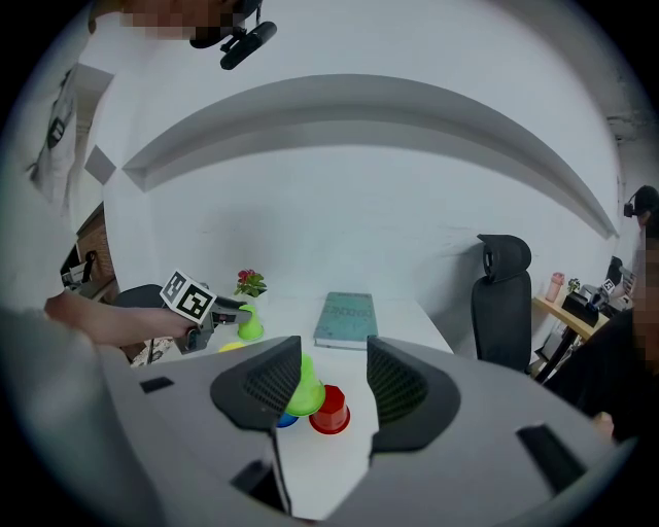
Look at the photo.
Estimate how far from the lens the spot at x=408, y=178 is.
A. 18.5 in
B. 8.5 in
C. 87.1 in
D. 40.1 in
A
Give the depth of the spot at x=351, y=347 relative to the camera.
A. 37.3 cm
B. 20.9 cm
A
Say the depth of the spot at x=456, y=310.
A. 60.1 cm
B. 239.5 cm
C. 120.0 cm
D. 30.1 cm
A
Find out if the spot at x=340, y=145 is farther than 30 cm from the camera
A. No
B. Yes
B
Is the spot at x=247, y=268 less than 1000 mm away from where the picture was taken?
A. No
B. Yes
B
